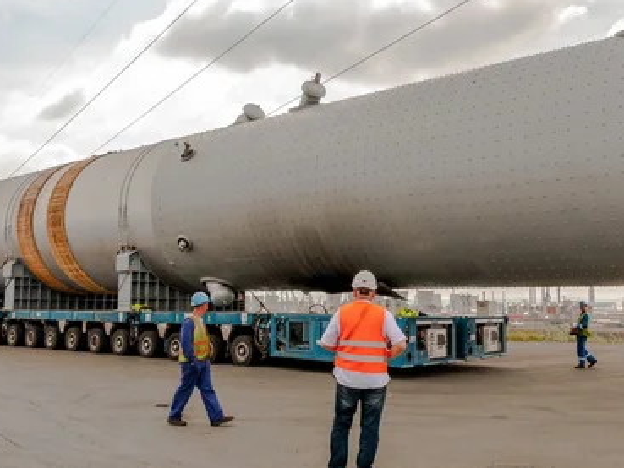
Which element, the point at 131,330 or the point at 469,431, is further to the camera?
the point at 131,330

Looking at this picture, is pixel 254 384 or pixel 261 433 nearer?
pixel 261 433

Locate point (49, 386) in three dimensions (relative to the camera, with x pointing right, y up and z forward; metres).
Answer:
(-4.24, -2.46, 11.60)

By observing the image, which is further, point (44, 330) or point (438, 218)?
point (44, 330)

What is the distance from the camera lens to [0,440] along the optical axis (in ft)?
23.5

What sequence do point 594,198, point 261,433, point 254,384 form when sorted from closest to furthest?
point 261,433 → point 594,198 → point 254,384

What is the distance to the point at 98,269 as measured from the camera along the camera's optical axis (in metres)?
18.0

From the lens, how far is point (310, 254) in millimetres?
13196

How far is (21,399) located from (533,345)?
19025mm

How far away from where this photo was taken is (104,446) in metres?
6.84

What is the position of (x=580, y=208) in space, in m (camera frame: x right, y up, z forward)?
(3.64, 0.34, 9.63)

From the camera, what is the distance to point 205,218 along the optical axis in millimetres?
14548

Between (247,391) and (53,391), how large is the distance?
297 cm

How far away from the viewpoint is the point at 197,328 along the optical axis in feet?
26.1

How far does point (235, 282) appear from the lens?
15.4 meters

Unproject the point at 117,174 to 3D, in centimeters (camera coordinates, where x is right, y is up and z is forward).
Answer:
(-466, 142, 1719)

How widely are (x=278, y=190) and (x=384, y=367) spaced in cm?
790

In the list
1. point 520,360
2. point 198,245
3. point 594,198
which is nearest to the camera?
point 594,198

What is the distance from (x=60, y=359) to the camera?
1681 centimetres

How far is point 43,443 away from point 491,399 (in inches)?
239

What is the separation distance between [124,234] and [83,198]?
6.58ft

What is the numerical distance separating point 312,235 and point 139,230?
518cm

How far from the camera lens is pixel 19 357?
1731 cm
